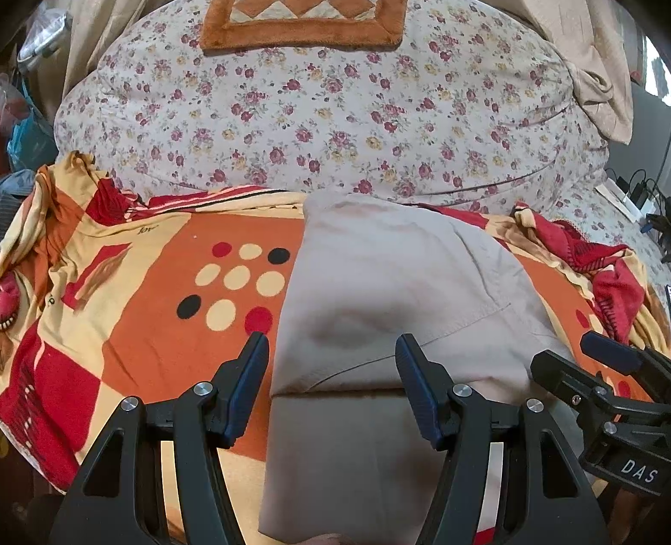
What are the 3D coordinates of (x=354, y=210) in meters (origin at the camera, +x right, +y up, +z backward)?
(0.017, 0.057, -0.238)

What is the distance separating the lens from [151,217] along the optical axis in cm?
38.7

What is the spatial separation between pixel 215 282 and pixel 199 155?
0.955 feet

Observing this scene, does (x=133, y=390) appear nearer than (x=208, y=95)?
Yes

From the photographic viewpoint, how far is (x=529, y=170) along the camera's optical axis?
42.2cm

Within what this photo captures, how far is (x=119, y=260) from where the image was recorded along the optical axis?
11.10 inches

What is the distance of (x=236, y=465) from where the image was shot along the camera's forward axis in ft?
0.460

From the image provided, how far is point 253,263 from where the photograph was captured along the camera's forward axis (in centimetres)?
30.1

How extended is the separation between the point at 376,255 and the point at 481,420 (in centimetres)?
15.5

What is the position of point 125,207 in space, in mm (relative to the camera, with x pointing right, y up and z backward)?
(-414, 131, -389)

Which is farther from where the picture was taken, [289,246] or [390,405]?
[289,246]

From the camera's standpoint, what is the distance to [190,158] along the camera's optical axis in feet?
1.345

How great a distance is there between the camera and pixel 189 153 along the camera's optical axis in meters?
0.408

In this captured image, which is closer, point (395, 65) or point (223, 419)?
point (223, 419)

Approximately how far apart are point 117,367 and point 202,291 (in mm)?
126

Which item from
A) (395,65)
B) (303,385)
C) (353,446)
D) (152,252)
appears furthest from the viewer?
(395,65)

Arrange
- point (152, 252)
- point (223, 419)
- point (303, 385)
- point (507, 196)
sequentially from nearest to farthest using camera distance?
point (223, 419) < point (303, 385) < point (152, 252) < point (507, 196)

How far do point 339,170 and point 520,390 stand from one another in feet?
1.340

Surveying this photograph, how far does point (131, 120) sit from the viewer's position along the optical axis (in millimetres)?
385

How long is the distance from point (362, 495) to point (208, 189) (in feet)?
1.620

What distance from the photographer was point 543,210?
0.453 metres

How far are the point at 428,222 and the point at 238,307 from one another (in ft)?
0.626

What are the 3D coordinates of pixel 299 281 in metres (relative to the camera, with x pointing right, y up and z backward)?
(-0.030, -0.007, -0.214)
